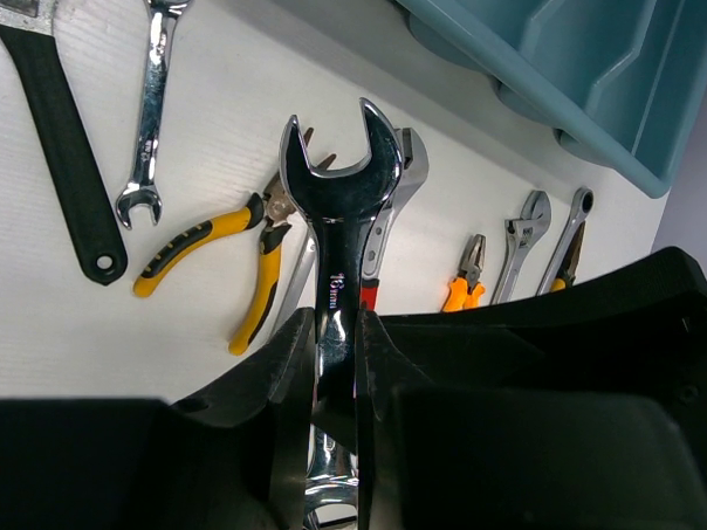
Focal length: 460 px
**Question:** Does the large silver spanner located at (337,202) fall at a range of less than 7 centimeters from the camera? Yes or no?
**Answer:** no

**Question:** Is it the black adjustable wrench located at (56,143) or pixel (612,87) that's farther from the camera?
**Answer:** Pixel (612,87) sits farther back.

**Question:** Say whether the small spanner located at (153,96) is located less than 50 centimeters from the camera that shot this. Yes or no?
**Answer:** yes

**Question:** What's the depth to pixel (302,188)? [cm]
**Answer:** Looks like 12.7 centimeters.

